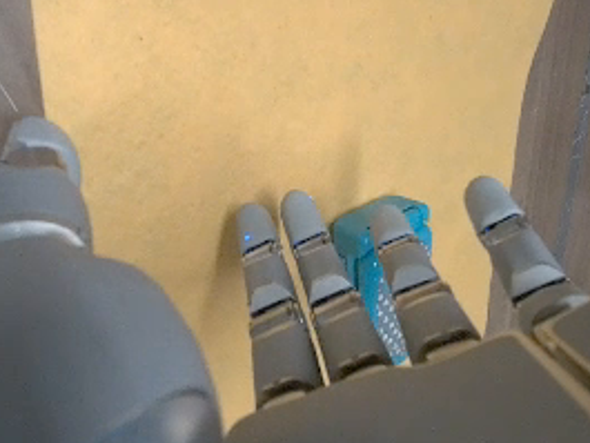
Which is farther from the spot the photo was taken from, point <281, 34> or point <548, 141>?
=> point <548, 141>
Which is farther from the spot the photo was taken from, point <464, 10> or point <546, 96>?
=> point <546, 96>
Which is farther from the spot the photo was taken from, point <277, 27> or point <424, 67>?
=> point <424, 67>
i need the depth for point <352, 221>
=> 250 millimeters
How much is the distance from point <546, 96> to point <352, 221>?
=> 207 millimeters
